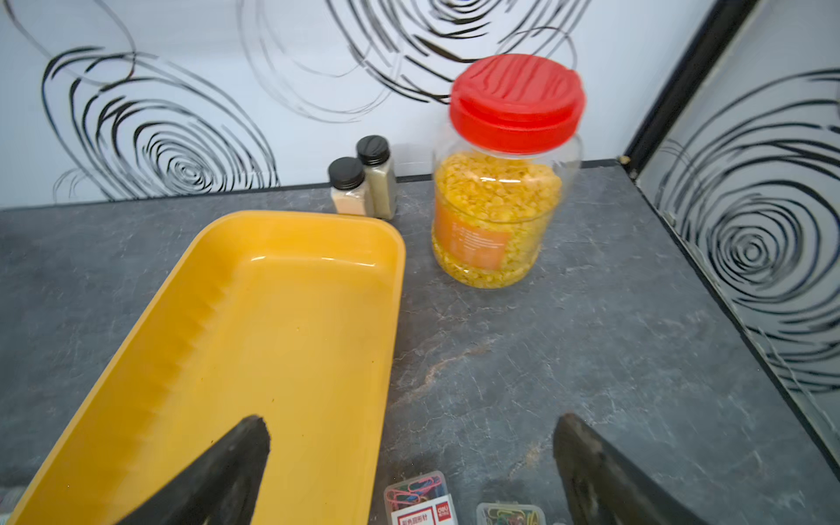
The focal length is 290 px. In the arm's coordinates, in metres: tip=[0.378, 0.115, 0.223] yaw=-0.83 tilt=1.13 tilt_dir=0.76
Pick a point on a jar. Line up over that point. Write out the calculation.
Jar: pixel (505, 162)
Spot straight below the gripper: (422, 480)
Gap right in the image: about 0.076 m
Gap up in the image: about 0.196 m
Image right, in the arm's axes = (cos(yaw), sin(yaw)) = (cos(-0.83), sin(-0.83)) = (0.675, -0.738)
Image up, in the arm's axes = (-sin(yaw), cos(yaw)) = (0.738, 0.675)
Move = gap right * image right + gap up * image up = 0.076 * (0.675, -0.738) + 0.196 * (0.738, 0.675) = (0.196, 0.076) m
Goal = tip + move = (0.378, 0.115) + (0.196, 0.076) = (0.574, 0.191) m
Distance to move = sqrt(0.196^2 + 0.076^2) = 0.210 m
Already lined up (within 0.02 m)? 0.210 >= 0.02, so no
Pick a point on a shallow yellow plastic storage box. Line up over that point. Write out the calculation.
Shallow yellow plastic storage box: pixel (264, 332)
Spot straight below the gripper: (422, 480)
Gap right in the image: about -0.182 m
Gap up in the image: about 0.131 m
Image right, in the arm's axes = (cos(yaw), sin(yaw)) = (cos(-0.83), sin(-0.83)) = (0.675, -0.738)
Image up, in the arm's axes = (-sin(yaw), cos(yaw)) = (0.738, 0.675)
Move = gap right * image right + gap up * image up = -0.182 * (0.675, -0.738) + 0.131 * (0.738, 0.675) = (-0.026, 0.223) m
Goal = tip + move = (0.378, 0.115) + (-0.026, 0.223) = (0.352, 0.338) m
Distance to move = sqrt((-0.026)^2 + 0.223^2) = 0.225 m
Already lined up (within 0.02 m)? 0.225 >= 0.02, so no
